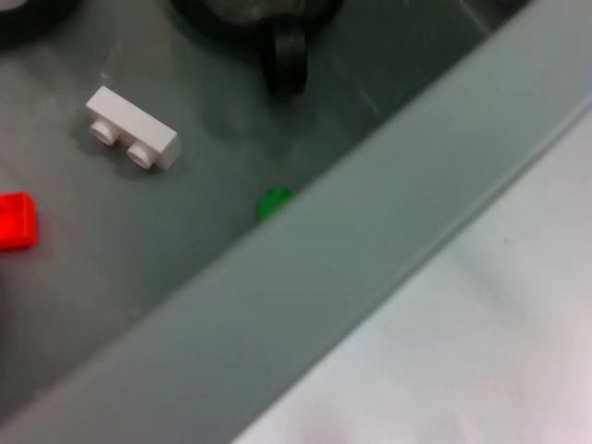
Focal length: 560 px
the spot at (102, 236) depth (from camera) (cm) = 20
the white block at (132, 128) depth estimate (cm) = 20
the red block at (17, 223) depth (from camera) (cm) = 19
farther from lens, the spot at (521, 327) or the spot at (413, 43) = spot at (413, 43)
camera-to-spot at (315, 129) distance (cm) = 23
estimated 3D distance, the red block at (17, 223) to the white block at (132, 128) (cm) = 5
